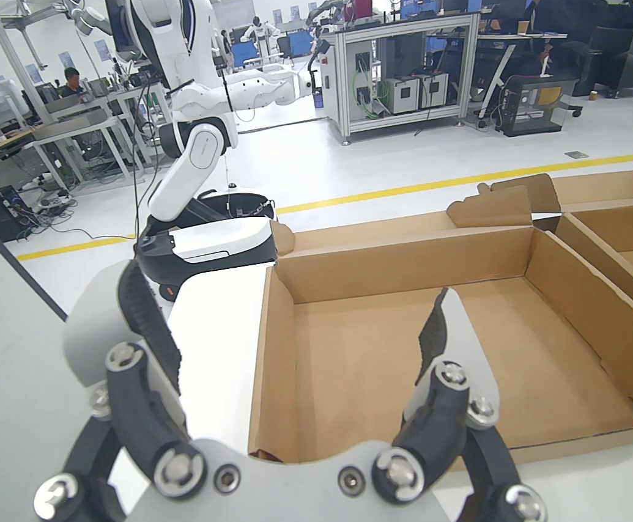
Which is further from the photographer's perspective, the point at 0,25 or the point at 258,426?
the point at 0,25

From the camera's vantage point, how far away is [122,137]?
328.7cm

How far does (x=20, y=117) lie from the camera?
9.765 feet

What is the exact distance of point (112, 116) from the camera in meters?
3.037

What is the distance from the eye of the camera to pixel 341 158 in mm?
2768

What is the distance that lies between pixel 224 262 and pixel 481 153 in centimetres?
230.0

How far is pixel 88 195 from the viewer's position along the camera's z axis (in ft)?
9.729

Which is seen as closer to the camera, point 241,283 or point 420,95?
point 241,283

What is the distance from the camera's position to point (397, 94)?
283.4 cm

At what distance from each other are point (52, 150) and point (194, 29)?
359.2cm

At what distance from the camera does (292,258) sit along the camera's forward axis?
0.364 m

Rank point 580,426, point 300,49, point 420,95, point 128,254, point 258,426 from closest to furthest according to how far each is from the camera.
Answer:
1. point 258,426
2. point 580,426
3. point 128,254
4. point 420,95
5. point 300,49

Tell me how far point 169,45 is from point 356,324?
3.517 feet

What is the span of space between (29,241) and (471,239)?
11.304 ft

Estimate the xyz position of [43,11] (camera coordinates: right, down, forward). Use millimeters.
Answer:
(-3279, -3047, 3026)

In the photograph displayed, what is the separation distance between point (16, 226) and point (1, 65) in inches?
119.64

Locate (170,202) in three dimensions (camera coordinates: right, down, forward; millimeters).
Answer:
(-675, -272, 1301)

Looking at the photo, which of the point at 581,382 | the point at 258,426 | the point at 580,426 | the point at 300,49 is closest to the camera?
the point at 258,426

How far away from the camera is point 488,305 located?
0.345m

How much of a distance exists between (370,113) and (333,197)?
1.327 metres

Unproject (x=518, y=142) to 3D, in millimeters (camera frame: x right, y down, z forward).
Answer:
(1710, -1000, 2583)

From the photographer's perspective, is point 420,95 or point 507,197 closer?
point 507,197

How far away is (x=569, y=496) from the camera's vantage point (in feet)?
0.646
